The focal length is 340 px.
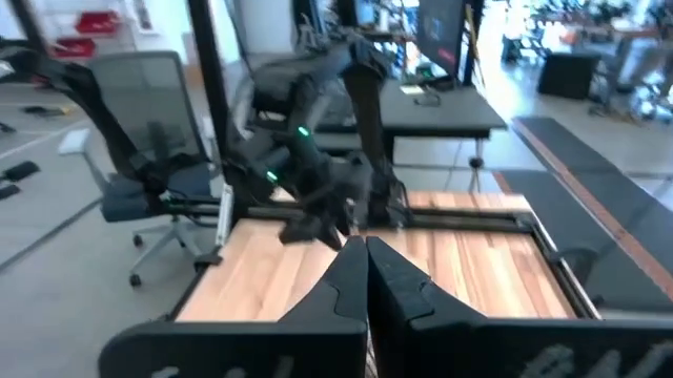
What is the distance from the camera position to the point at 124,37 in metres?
5.001

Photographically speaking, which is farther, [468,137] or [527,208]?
[468,137]

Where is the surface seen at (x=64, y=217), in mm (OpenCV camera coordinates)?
(-1961, 192, 2464)

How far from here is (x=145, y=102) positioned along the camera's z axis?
1.828 meters

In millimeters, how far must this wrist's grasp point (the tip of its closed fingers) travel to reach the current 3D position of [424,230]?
765

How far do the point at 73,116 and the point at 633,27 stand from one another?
7283 mm

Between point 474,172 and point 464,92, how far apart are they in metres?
0.379

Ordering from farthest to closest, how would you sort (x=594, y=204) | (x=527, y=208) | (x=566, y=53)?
(x=566, y=53)
(x=594, y=204)
(x=527, y=208)

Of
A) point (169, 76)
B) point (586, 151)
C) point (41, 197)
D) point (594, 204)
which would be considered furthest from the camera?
point (586, 151)

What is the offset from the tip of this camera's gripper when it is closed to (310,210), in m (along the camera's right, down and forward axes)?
(-0.041, 0.007, 0.358)

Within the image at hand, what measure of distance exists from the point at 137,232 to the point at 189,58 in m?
4.106

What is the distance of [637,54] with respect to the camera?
13.905 ft

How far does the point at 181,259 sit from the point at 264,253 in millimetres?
1472

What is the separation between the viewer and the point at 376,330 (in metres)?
0.082

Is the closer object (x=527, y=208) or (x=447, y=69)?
(x=527, y=208)

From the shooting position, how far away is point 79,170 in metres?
3.139

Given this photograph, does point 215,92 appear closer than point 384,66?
No

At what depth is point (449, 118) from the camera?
1111 mm

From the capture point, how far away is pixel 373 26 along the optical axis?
3.598m

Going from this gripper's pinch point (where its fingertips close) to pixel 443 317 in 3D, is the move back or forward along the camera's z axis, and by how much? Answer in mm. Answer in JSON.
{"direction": "back", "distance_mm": 50}

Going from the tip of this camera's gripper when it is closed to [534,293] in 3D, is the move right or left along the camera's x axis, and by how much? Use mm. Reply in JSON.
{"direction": "right", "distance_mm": 383}

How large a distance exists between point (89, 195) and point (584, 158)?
169.08 inches

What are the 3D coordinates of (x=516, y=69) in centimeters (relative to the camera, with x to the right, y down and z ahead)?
(323.5, -214.8, 595.8)

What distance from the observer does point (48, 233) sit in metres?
2.291

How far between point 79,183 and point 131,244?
123.5 cm

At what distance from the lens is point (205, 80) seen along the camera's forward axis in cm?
71.3

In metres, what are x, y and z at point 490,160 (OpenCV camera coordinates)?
(1.444, -0.289, 3.117)
